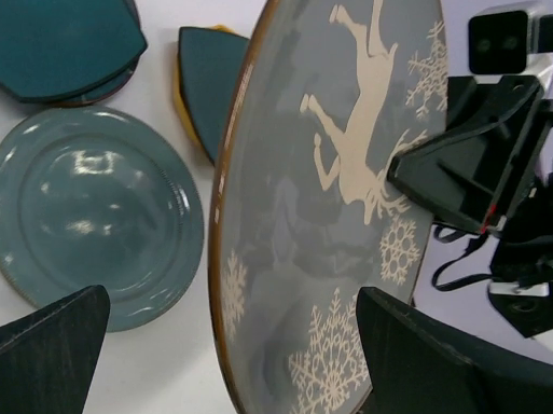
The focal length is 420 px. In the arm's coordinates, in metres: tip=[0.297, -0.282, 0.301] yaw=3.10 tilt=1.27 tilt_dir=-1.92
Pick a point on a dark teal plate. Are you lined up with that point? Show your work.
Dark teal plate: at (26, 29)
Where the gripper would land, going straight down: (232, 294)
Error right in the image ≈ -0.027 m
Error up in the image ≈ 0.249 m
Image right, in the arm's axes = (cos(yaw), sin(yaw)) = (cos(3.10), sin(3.10)) = (-0.999, 0.042)
Image up, in the arm's axes = (-sin(yaw), cos(yaw)) = (-0.042, -0.999)
Move = error right × image right + error up × image up = -0.027 × (-0.999, 0.042) + 0.249 × (-0.042, -0.999) = (0.017, -0.250) m
Goal = tip + move = (0.297, -0.282) + (0.017, -0.250) = (0.314, -0.532) m
Distance to move = √(0.017² + (-0.250)²) = 0.251 m
Lined up (within 0.02 m)? 0.251 ≥ 0.02, so no
